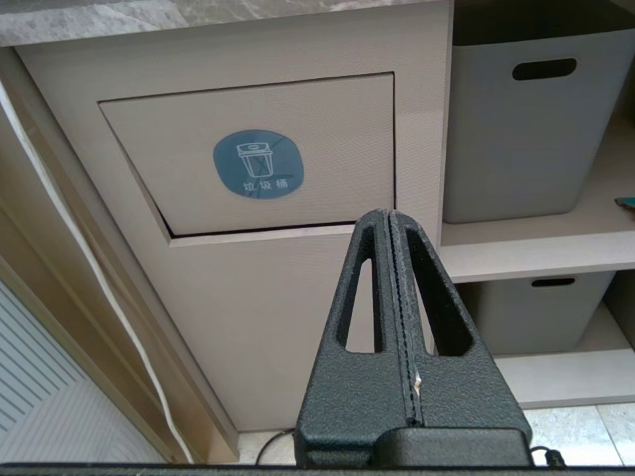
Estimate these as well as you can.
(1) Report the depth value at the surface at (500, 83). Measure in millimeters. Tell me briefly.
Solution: It's 529 millimetres away.
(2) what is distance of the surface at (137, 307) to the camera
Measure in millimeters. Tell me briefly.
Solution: Maybe 597 millimetres.
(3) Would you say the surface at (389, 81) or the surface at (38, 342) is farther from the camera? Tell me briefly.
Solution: The surface at (38, 342) lies farther out.
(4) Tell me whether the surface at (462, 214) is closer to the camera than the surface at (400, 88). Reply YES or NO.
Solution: NO
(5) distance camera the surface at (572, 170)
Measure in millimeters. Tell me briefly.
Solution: Maybe 621 millimetres.
